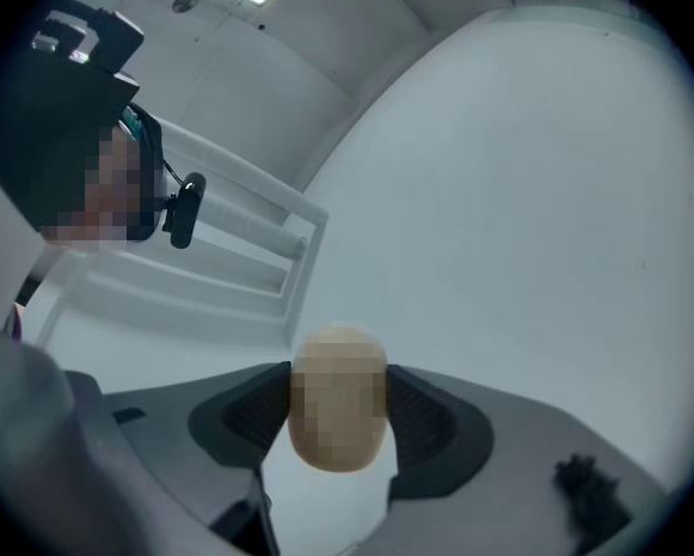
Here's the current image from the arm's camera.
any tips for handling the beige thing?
hold it gently but steadily from both sides, since its smooth, curved surface could slip or get damaged.
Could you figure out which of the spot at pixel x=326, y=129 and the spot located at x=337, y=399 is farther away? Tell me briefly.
I think the spot at pixel x=326, y=129.
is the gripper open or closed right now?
partly closed, around something beige
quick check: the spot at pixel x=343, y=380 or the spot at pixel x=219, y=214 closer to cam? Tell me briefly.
The spot at pixel x=343, y=380 is closer.
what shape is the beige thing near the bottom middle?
a rounded oval
